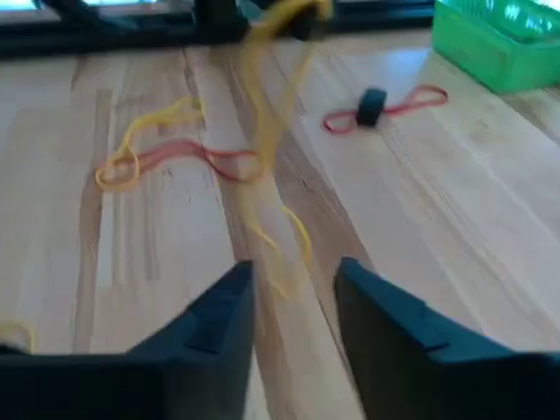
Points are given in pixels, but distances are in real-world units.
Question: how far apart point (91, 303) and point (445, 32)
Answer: 47.2 cm

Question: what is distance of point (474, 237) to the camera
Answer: 27.2 cm

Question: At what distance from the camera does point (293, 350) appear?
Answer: 20.8 cm

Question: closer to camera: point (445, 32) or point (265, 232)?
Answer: point (265, 232)

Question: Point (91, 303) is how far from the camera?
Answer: 21.9 cm

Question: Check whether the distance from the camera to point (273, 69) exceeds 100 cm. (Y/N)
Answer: N

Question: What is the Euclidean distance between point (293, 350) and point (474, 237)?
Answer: 15.6 cm

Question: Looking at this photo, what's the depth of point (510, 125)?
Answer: 37.3 cm

